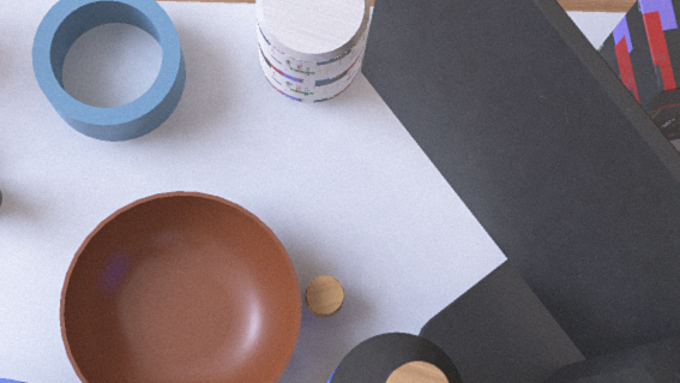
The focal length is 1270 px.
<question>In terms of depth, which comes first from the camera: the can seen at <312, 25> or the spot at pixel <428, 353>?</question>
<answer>The spot at pixel <428, 353></answer>
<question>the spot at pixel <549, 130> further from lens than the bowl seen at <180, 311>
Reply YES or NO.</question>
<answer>NO</answer>
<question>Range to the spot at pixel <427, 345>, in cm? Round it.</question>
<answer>70 cm</answer>
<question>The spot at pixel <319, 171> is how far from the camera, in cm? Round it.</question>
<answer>91 cm</answer>
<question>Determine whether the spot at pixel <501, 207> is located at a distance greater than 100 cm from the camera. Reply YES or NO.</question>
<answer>NO</answer>
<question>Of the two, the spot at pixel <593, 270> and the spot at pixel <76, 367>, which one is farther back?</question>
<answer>The spot at pixel <76, 367></answer>
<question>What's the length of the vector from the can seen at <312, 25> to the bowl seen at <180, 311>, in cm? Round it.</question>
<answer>22 cm</answer>
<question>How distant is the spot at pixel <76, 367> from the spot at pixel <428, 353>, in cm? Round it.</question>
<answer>27 cm</answer>
